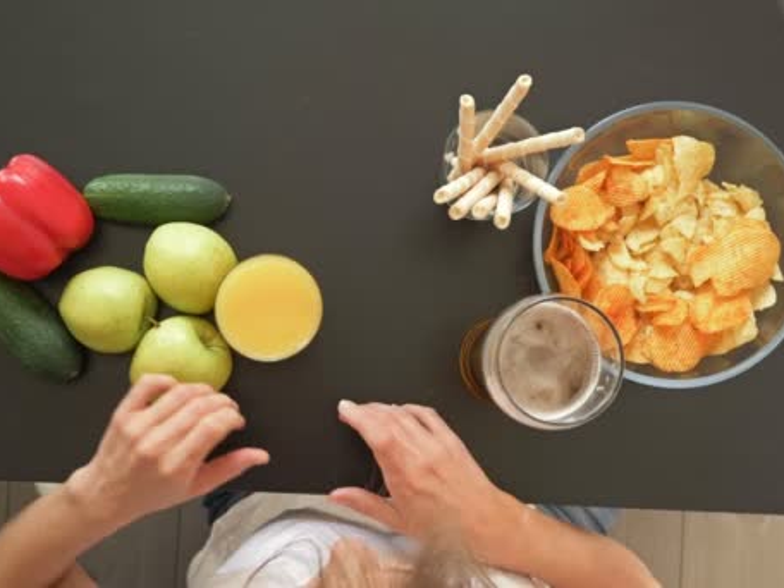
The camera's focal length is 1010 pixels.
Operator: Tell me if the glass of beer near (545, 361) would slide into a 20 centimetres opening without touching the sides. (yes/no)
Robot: Yes
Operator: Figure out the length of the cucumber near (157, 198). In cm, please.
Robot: 11.1
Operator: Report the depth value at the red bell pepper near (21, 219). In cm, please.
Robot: 73.9
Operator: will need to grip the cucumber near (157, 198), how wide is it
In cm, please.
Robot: 3.8
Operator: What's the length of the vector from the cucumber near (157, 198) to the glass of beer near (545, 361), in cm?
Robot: 32.1
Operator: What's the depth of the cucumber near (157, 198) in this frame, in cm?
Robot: 77.3
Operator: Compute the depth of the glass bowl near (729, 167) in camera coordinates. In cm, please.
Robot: 80.9
